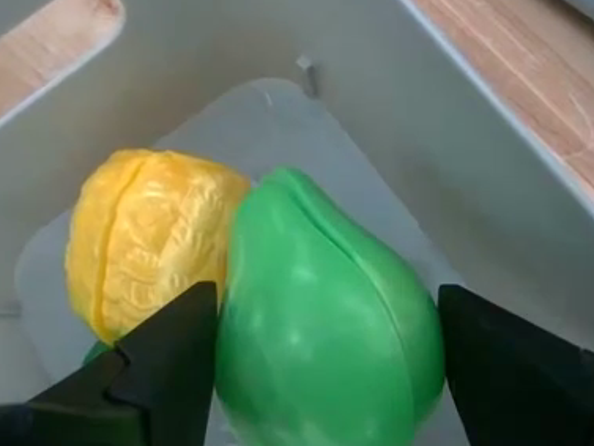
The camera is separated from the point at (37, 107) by 12.4 centimeters.
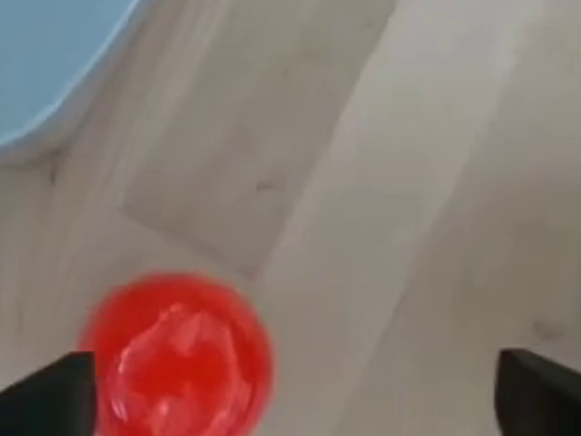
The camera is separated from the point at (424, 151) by 22.0 centimeters.
